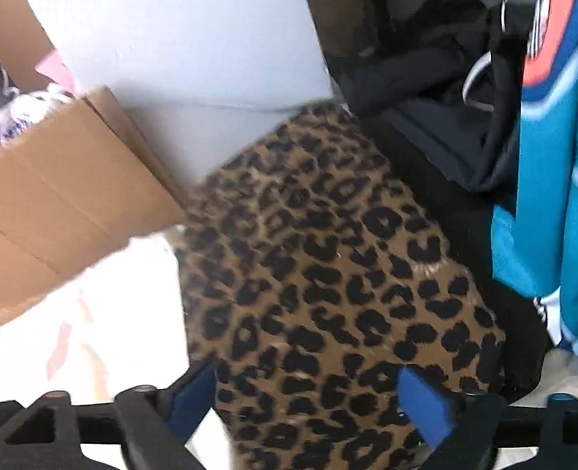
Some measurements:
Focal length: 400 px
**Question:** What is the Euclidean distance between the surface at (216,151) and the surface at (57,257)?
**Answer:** Roughly 282mm

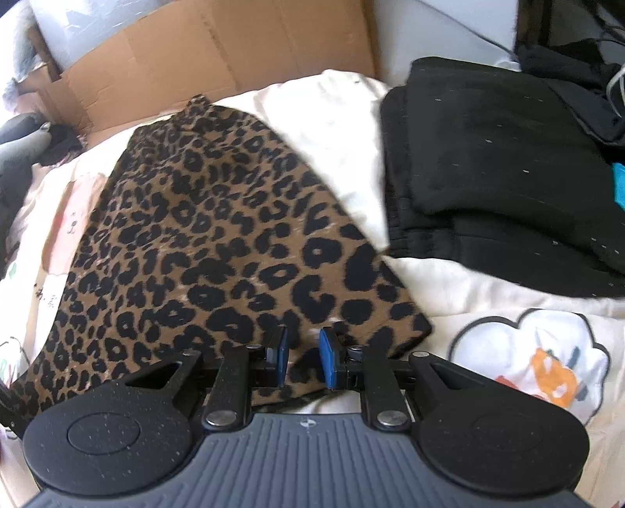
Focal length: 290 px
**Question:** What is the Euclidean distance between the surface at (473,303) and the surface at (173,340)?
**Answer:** Roughly 210mm

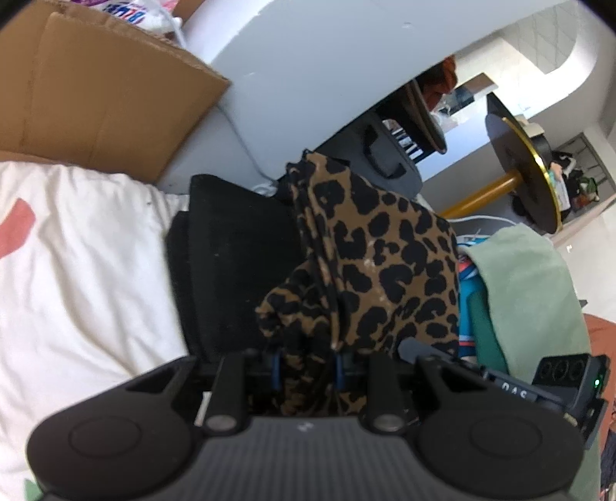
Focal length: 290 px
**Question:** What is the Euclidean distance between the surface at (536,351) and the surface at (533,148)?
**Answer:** Roughly 786mm

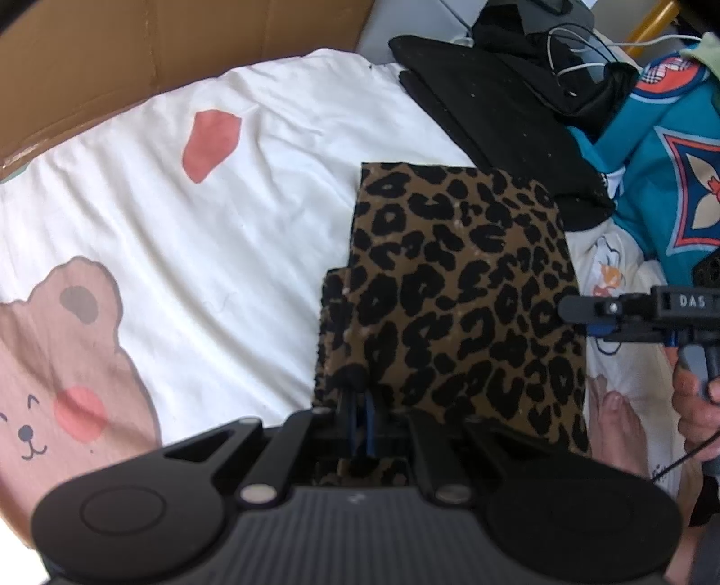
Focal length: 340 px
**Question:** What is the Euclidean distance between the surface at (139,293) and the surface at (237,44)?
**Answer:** Roughly 285mm

